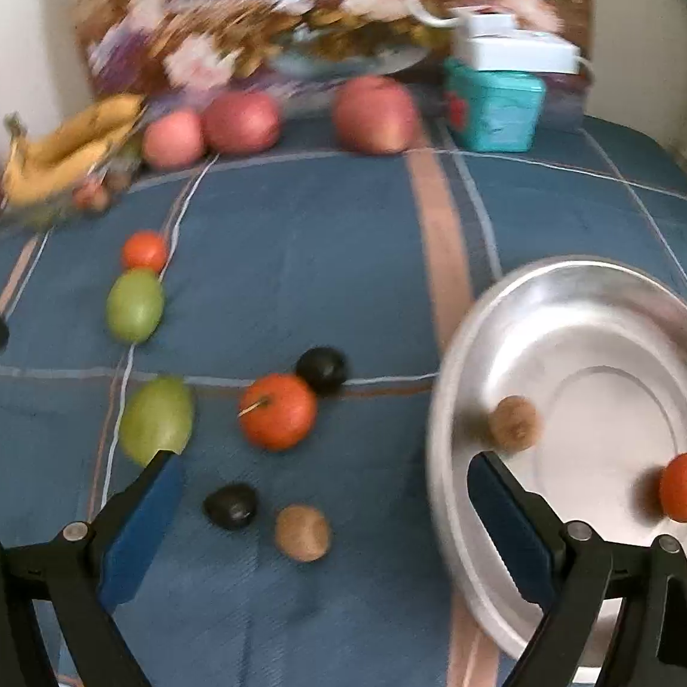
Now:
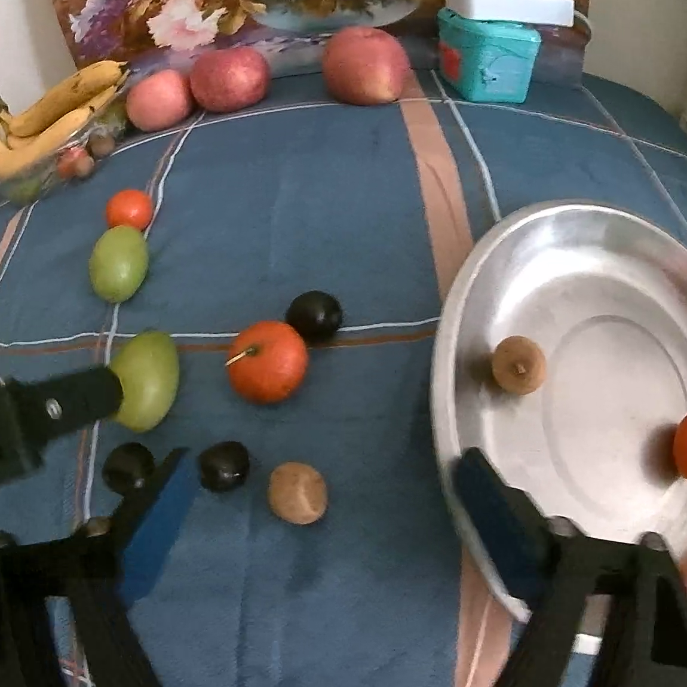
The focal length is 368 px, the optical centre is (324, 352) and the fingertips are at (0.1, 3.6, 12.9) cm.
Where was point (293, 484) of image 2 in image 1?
[298, 524]
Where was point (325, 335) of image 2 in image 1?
[331, 388]
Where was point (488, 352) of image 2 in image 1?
[485, 410]
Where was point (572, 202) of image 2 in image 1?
[569, 258]
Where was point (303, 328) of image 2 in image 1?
[310, 380]
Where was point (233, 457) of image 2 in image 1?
[242, 498]
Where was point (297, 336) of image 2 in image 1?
[304, 388]
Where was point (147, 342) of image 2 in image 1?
[163, 386]
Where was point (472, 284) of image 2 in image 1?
[470, 341]
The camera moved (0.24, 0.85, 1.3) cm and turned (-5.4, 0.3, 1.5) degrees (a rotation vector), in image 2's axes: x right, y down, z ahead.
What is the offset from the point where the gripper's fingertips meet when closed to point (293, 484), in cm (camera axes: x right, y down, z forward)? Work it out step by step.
Match in image 1: (298, 524)
Lens distortion: too large to triangulate
Depth: about 13.9 cm
Right of the camera: about -1.2 cm
Down from the camera: about 5.2 cm
From the fingertips = (right, down, depth) - fingertips = (-1.2, 5.2, 13.9) - (0.1, 3.6, 12.9) = (-1.3, 1.6, 1.0) cm
Between the fingers? maybe
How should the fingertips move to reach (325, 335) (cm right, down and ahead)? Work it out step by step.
Match in image 1: (331, 388)
Lens distortion: small
Corrected for the turn = (331, 388) rotated by (5.4, -0.3, -1.5) degrees = (330, 353)
Shift in y = 353 - 335 = 18 px
Pixels from centre = 353 - 352 = 1 px
Depth = (focal length * move down - pixels from centre * move ahead) / shift = (368 * 0.85 - 1 * 1.3) / 18 = (312.8 - 1.3) / 18 = 311.5 / 18 = 17.3 cm
Right of the camera = (x - centre x) * depth / focal length = (325 - 324) * 17.3 / 368 = 0.0 cm
Down from the camera = (y - centre y) * depth / focal length = (335 - 352) * 17.3 / 368 = -0.8 cm
From the fingertips = (right, down, depth) - fingertips = (0.0, -0.8, 17.3) - (0.1, 3.6, 12.9) = (-0.1, -4.4, 4.4) cm
Between the fingers? no
